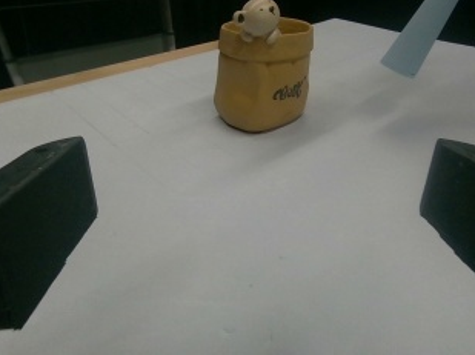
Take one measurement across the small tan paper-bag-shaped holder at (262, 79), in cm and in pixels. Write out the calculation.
Physical size ≈ 7.4 cm
Opposite edges: (219, 71), (308, 78)
Size in the image = √((308 - 219)² + (78 - 71)²) = 89 px
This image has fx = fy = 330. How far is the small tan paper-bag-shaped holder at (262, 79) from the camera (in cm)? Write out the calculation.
Depth = focal length × physical size / size in the image = 330 × 7.4 / 89 = 27.4 cm
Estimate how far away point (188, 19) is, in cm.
184.6
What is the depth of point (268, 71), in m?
0.253
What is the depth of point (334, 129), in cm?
28.8
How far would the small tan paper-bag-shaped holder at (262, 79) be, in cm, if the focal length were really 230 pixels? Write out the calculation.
Depth = focal length × physical size / size in the image = 230 × 7.4 / 89 = 19.1 cm
